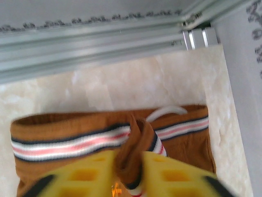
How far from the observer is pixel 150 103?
0.214 metres

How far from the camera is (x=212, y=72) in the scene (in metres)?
0.251

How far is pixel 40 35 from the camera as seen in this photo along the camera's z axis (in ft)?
0.617

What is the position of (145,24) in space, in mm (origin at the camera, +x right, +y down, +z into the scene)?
(26, -111, 238)

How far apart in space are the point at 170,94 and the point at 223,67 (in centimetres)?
11.2

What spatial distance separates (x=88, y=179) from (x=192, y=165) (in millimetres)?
181

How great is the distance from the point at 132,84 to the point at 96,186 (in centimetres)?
15.9

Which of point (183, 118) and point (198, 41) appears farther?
point (198, 41)

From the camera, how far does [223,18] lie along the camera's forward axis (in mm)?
260

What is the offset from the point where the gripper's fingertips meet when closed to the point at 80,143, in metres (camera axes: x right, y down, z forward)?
(-0.040, 0.001, 0.037)

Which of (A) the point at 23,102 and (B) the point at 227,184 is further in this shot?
(B) the point at 227,184

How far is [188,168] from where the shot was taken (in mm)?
71

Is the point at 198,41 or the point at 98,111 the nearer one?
the point at 98,111

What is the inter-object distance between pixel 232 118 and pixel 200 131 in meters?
0.089

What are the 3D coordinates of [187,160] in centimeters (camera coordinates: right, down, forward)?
(7.7, 7.9, 20.8)

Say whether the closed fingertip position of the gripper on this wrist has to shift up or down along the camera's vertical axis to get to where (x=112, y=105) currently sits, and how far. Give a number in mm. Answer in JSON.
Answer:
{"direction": "up", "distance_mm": 27}

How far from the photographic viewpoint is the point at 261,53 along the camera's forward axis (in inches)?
8.97

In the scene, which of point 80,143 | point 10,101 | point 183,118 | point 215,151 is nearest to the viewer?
point 80,143

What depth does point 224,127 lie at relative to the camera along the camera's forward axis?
0.257 meters

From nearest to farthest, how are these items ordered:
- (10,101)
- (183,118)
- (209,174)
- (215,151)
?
(209,174), (10,101), (183,118), (215,151)

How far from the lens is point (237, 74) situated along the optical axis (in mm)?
264

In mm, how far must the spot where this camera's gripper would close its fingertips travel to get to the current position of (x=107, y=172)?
22

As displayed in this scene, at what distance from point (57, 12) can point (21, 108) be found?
0.375 ft

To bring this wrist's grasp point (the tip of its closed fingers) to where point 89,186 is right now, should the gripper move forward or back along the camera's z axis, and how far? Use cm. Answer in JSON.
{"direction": "back", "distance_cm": 3.7}

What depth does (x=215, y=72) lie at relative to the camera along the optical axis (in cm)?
25.3

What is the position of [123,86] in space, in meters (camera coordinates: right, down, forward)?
(-0.006, -0.016, 0.203)

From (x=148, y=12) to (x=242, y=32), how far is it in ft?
0.479
